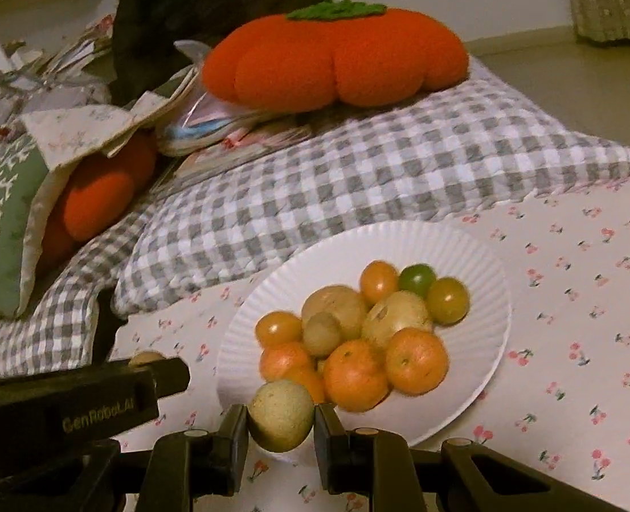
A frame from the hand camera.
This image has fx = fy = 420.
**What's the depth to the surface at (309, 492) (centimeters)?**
23.1 centimeters

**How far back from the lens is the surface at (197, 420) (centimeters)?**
31.4 centimeters

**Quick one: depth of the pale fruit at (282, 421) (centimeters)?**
12.4 centimeters

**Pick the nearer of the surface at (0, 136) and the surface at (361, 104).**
the surface at (361, 104)

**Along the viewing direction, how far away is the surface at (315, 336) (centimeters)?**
25.8 centimeters

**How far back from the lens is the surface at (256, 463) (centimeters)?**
26.3 centimeters

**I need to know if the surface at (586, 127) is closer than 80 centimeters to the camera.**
no

